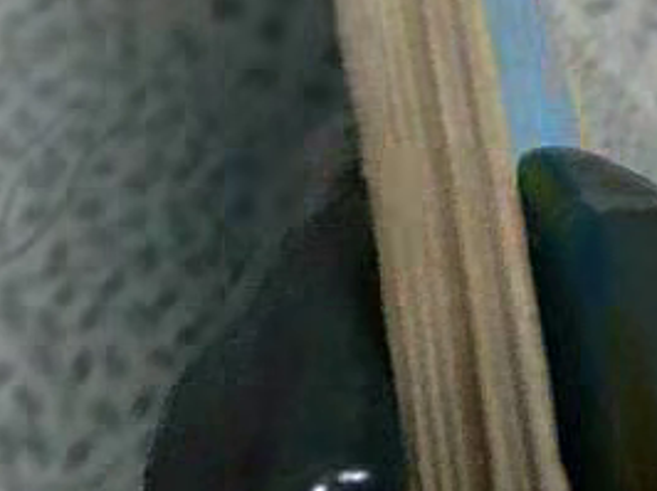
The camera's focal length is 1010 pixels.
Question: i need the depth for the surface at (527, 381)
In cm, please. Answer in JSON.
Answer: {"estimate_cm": 6.3}

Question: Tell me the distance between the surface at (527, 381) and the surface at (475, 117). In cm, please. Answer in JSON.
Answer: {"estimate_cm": 1.7}

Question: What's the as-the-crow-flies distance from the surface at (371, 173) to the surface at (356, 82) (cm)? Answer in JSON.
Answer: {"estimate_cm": 0.6}

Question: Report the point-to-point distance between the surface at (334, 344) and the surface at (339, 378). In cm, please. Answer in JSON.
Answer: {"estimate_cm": 0.3}

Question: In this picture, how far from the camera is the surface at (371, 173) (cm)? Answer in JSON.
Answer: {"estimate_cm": 6.7}

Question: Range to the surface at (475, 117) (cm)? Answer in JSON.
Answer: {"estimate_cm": 6.3}

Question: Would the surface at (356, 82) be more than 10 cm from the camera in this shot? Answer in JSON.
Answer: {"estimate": false}

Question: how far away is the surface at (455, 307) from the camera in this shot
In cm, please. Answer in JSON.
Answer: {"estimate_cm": 6.4}

